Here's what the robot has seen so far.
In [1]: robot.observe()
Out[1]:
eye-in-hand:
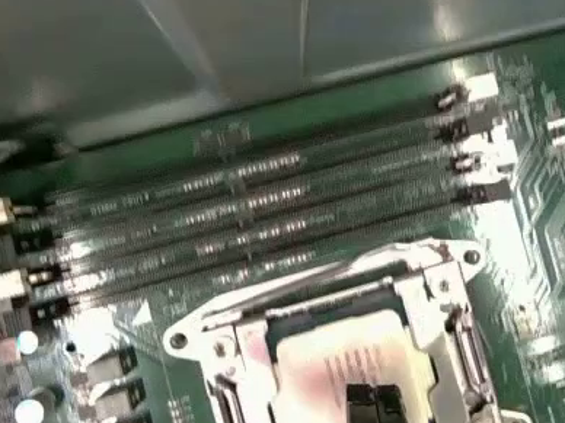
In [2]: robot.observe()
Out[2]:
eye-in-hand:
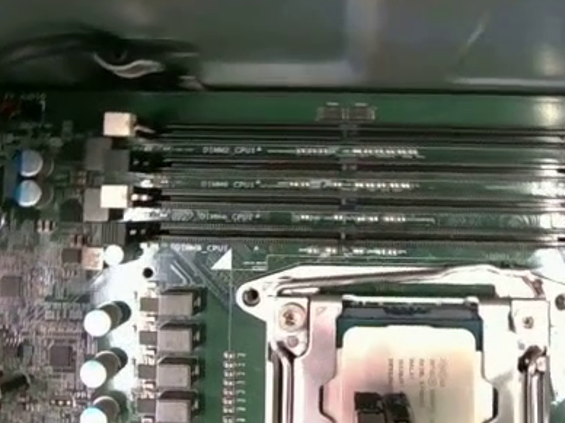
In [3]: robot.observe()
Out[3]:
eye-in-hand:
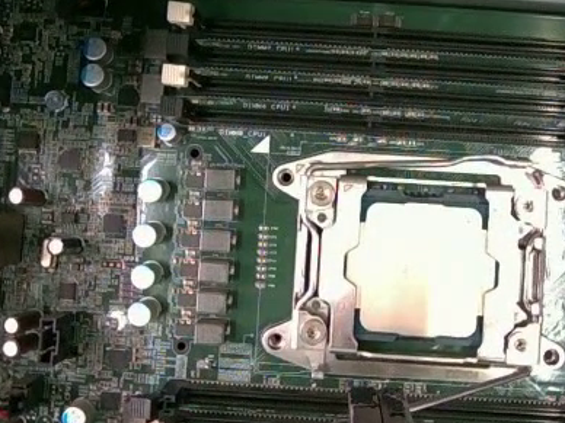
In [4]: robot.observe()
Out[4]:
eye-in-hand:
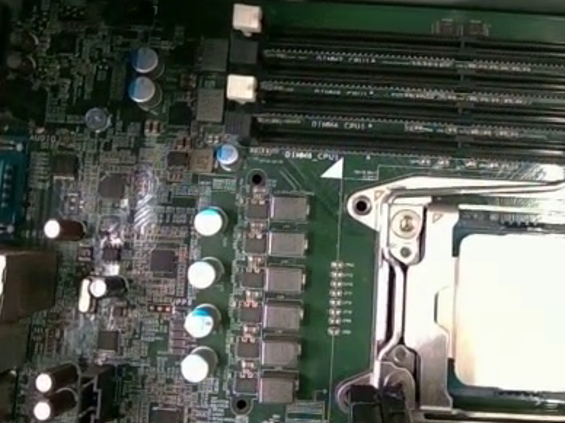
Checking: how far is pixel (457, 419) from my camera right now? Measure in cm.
Around 16 cm.

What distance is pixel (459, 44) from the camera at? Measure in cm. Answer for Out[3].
Around 19 cm.

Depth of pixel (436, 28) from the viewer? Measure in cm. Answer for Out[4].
Around 17 cm.

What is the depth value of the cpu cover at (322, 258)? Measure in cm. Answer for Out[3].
Around 19 cm.

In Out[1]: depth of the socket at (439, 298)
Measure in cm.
Around 17 cm.

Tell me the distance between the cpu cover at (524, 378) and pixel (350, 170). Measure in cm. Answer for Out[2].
Around 8 cm.

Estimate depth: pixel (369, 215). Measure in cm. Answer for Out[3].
Around 19 cm.

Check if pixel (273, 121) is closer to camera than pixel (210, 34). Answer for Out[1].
Nope.

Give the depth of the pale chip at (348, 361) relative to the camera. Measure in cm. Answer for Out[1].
Around 17 cm.

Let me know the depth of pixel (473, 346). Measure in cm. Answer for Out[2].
Around 16 cm.

